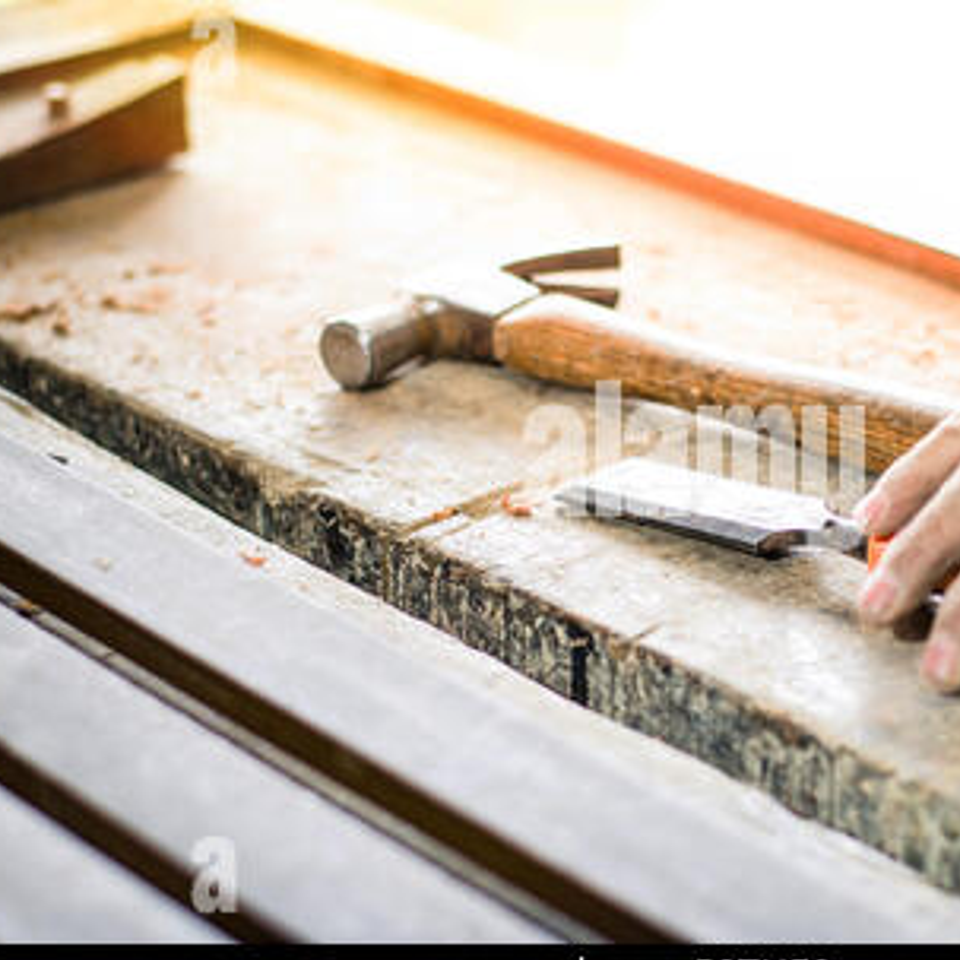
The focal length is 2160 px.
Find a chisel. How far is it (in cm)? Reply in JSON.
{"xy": [784, 524], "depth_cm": 75.6}
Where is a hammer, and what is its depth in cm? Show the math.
Pixel: (606, 353)
Opposite edges: (327, 321), (942, 416)
Size in the image = sqrt((942 - 327)**2 + (416 - 321)**2) = 622 px
Physical size ~ 24.7 cm
Distance = focal length * physical size / size in the image = 2160 * 24.7 / 622 = 85.8 cm
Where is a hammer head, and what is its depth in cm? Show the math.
Pixel: (454, 312)
Opposite edges: (324, 359), (619, 251)
Size in the image = sqrt((619 - 324)**2 + (359 - 251)**2) = 314 px
Physical size ~ 12.8 cm
Distance = focal length * physical size / size in the image = 2160 * 12.8 / 314 = 88.1 cm
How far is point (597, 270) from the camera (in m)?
0.959
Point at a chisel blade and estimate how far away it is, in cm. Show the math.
Pixel: (711, 508)
Opposite edges: (565, 486), (863, 540)
Size in the image = sqrt((863 - 565)**2 + (540 - 486)**2) = 303 px
Physical size ~ 10.7 cm
Distance = focal length * physical size / size in the image = 2160 * 10.7 / 303 = 76.3 cm
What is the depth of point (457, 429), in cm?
85.3
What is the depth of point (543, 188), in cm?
108.1
